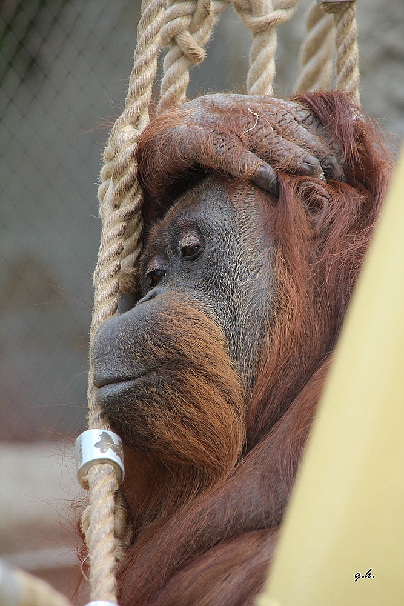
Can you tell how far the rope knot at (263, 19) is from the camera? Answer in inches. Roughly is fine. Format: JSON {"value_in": 41}
